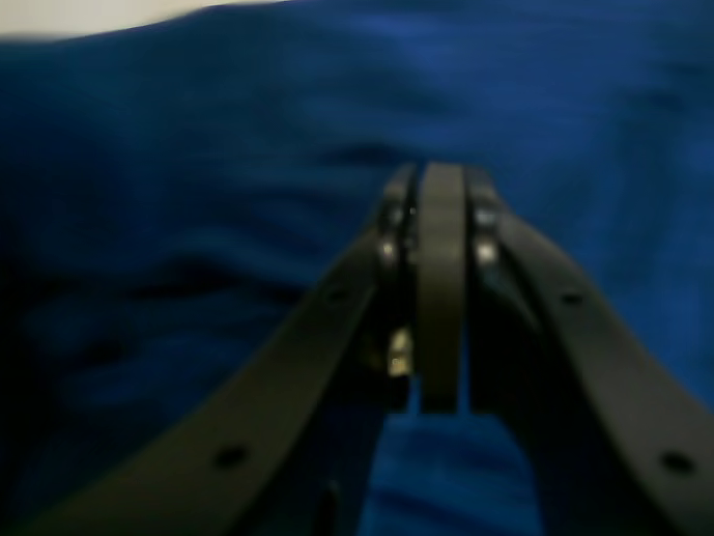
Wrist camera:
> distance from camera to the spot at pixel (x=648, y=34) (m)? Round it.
approximately 0.18 m
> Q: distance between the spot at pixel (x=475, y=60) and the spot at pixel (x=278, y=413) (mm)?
approximately 169 mm
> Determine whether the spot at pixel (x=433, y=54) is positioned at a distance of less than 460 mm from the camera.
yes
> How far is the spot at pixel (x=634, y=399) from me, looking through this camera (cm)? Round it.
approximately 6 cm
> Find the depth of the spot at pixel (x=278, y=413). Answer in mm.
approximately 65 mm
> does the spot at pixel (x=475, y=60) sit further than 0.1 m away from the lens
yes
